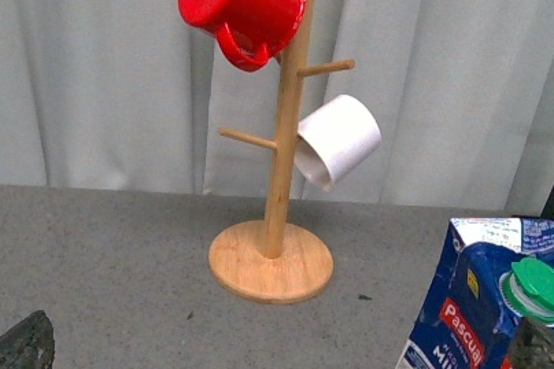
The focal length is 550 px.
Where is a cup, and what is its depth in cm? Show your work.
Position in the image: (339, 135)
Edge pixels: (300, 169), (366, 109)
Size in the image = √((366 - 300)² + (169 - 109)²) = 89 px
True size ≈ 8.8 cm
Depth = focal length × true size / size in the image = 550 × 8.8 / 89 = 54.4 cm
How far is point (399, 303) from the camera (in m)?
0.54
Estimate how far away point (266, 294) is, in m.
0.52
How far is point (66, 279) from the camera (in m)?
0.54
